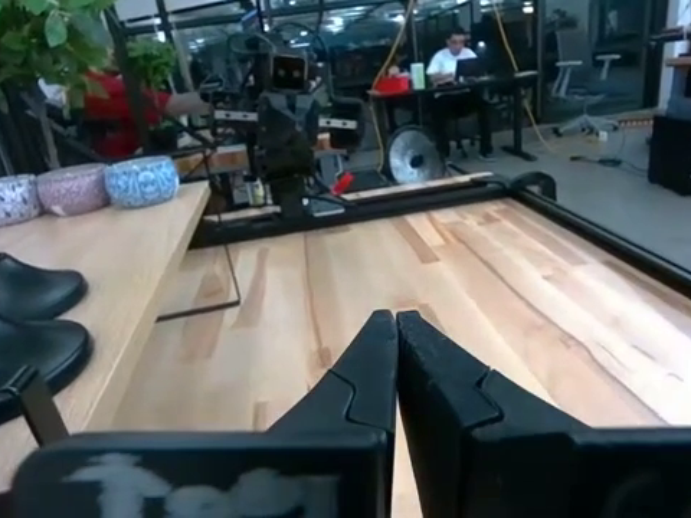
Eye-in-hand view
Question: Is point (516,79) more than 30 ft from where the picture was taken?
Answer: no

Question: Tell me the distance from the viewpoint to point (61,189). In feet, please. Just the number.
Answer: 1.4

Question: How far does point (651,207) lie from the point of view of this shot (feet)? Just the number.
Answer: 9.3

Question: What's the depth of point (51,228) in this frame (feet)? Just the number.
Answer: 1.3

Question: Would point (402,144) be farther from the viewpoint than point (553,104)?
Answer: no

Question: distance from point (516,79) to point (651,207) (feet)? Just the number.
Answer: 6.5

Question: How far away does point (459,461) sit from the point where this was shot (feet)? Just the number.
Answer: 0.2

